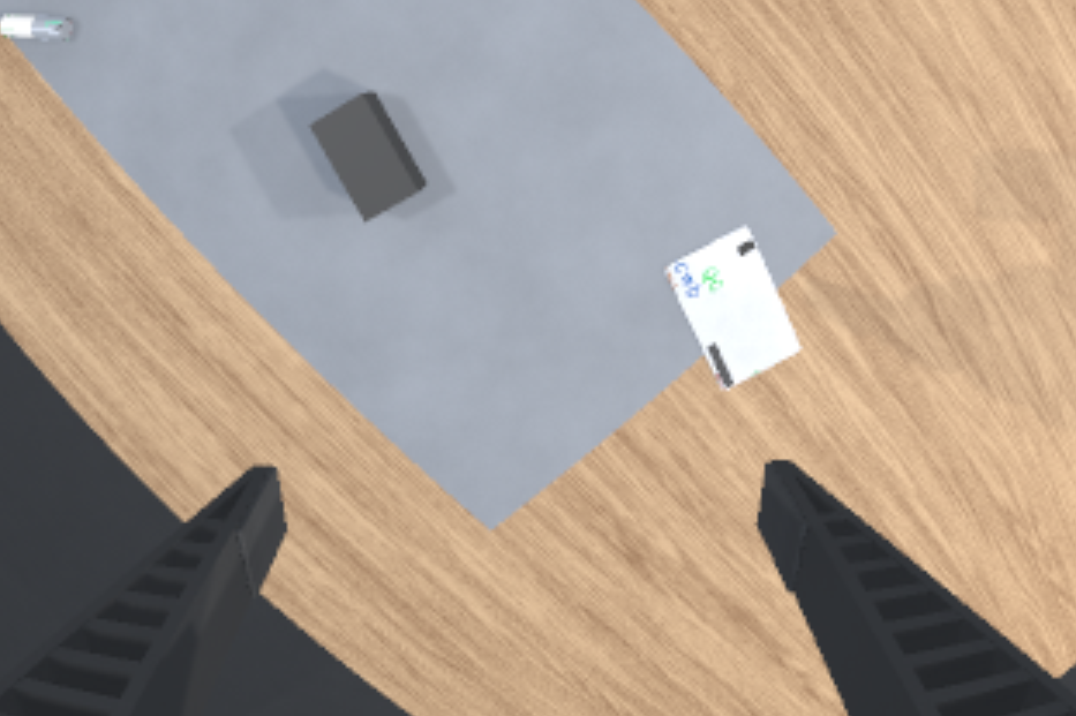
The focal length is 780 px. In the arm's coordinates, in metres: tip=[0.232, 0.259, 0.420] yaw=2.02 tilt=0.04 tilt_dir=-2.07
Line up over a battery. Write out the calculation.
Battery: at (36, 25)
Going straight down, the gripper lands at: (531, 195)
Offset right in the image ≈ -0.298 m
Offset up in the image ≈ 0.115 m
Image right, in the arm's axes = (cos(yaw), sin(yaw)) = (cos(2.02), sin(2.02)) = (-0.434, 0.901)
Image up, in the arm's axes = (-sin(yaw), cos(yaw)) = (-0.901, -0.434)
Move = offset right × image right + offset up × image up = -0.298 × (-0.434, 0.901) + 0.115 × (-0.901, -0.434) = (0.026, -0.318) m
Target = tip + move = (0.232, 0.259) + (0.026, -0.318) = (0.258, -0.059) m
Length of the move = √(0.026² + (-0.318)²) = 0.319 m
Lined up to begin with (within 0.02 m)? 0.319 ≥ 0.02, so no
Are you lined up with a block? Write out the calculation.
Block: at (368, 153)
Going straight down, the gripper lands at: (531, 195)
Offset right in the image ≈ -0.083 m
Offset up in the image ≈ 0.028 m
Image right, in the arm's axes = (cos(yaw), sin(yaw)) = (cos(2.02), sin(2.02)) = (-0.434, 0.901)
Image up, in the arm's axes = (-sin(yaw), cos(yaw)) = (-0.901, -0.434)
Move = offset right × image right + offset up × image up = -0.083 × (-0.434, 0.901) + 0.028 × (-0.901, -0.434) = (0.011, -0.087) m
Target = tip + move = (0.232, 0.259) + (0.011, -0.087) = (0.243, 0.172) m
Length of the move = √(0.011² + (-0.087)²) = 0.088 m
Lined up (within 0.02 m)? 0.088 ≥ 0.02, so no
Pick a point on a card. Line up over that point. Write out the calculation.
Card: at (735, 309)
Going straight down, the gripper lands at: (531, 195)
Offset right in the image ≈ 0.118 m
Offset up in the image ≈ -0.066 m
Image right, in the arm's axes = (cos(yaw), sin(yaw)) = (cos(2.02), sin(2.02)) = (-0.434, 0.901)
Image up, in the arm's axes = (-sin(yaw), cos(yaw)) = (-0.901, -0.434)
Move = offset right × image right + offset up × image up = 0.118 × (-0.434, 0.901) + (-0.066) × (-0.901, -0.434) = (0.008, 0.135) m
Target = tip + move = (0.232, 0.259) + (0.008, 0.135) = (0.240, 0.394) m
Length of the move = √(0.008² + 0.135²) = 0.135 m
Lined up to begin with (within 0.02 m)? 0.135 ≥ 0.02, so no
